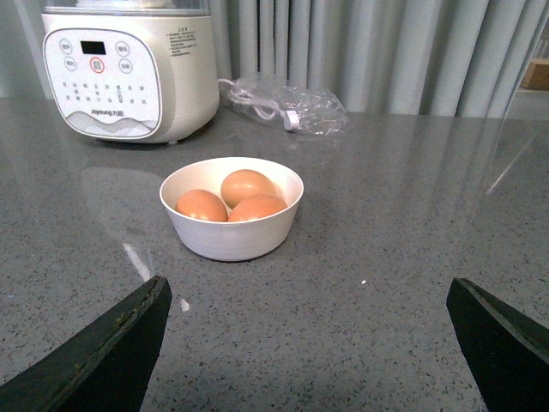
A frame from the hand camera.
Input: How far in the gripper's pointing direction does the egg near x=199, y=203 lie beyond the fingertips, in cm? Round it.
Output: 16 centimeters
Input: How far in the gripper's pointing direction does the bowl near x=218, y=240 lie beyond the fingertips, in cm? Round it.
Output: 13 centimeters
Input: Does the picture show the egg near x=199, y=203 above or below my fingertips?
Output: above
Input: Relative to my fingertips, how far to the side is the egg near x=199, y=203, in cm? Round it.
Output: left: 7 centimeters
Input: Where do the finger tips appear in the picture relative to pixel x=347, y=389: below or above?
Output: above
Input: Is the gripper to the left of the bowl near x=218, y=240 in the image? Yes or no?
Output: no
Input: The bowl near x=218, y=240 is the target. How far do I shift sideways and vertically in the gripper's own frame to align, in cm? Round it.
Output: left: 5 centimeters, then down: 7 centimeters
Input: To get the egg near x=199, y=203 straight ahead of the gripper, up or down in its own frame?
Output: down
